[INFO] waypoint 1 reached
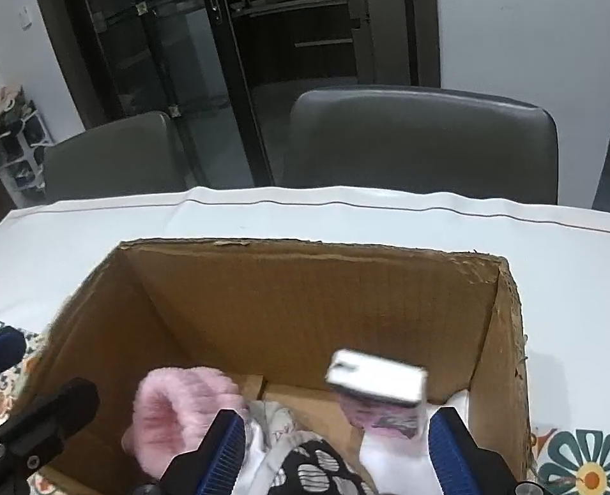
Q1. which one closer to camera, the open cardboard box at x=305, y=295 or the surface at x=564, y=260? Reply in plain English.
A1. the open cardboard box at x=305, y=295

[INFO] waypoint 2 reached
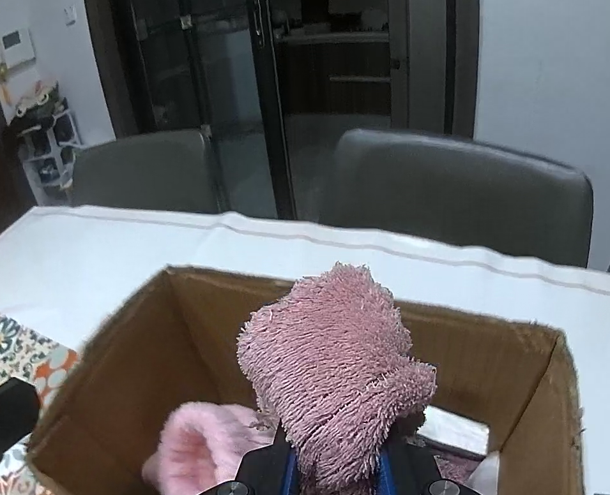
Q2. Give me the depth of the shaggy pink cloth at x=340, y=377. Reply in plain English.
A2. I'd estimate 10 cm.

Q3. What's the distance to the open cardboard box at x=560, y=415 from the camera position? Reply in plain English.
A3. 13 cm.

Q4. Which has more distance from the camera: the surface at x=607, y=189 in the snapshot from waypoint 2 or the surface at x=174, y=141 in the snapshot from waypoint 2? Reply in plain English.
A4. The surface at x=607, y=189 in the snapshot from waypoint 2 is farther.

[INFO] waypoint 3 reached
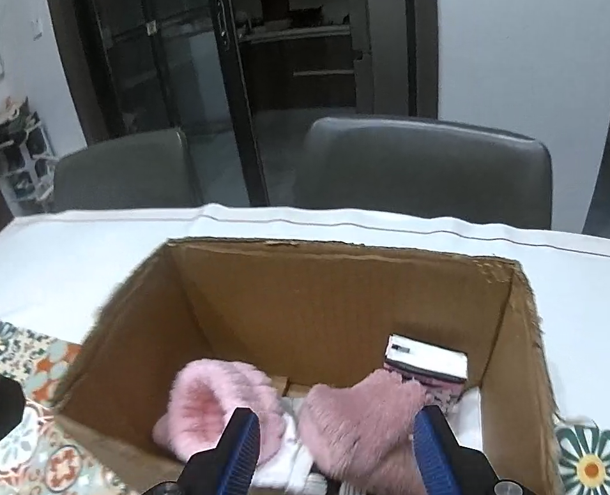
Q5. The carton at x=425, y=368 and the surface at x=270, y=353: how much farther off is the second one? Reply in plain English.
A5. That's about 8 cm.

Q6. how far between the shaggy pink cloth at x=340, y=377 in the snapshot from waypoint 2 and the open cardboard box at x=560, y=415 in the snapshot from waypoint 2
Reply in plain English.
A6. About 11 cm apart.

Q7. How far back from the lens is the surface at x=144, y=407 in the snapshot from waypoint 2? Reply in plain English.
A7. I'd say 22 cm.

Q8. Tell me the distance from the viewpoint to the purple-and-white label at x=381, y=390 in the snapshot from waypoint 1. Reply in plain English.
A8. Roughly 18 cm.

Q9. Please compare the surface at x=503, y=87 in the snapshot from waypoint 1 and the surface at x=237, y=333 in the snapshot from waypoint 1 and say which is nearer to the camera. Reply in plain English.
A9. The closer one is the surface at x=237, y=333 in the snapshot from waypoint 1.

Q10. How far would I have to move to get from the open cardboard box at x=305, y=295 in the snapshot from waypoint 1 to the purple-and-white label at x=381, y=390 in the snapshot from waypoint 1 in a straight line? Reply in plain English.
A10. roughly 7 cm

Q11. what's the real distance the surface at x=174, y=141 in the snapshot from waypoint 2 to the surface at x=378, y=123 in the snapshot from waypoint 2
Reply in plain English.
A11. They're about 260 cm apart.

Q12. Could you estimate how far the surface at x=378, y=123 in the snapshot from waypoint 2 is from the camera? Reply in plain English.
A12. It's roughly 298 cm from the lens.

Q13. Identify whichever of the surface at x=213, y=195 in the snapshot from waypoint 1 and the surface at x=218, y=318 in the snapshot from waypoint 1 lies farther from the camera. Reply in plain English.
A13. The surface at x=213, y=195 in the snapshot from waypoint 1, it's more distant.

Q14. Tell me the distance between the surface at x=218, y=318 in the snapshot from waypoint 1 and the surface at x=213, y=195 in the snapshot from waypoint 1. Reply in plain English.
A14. Looks like 34 cm.

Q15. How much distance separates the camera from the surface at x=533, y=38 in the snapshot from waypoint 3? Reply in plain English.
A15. 92 cm from the camera.

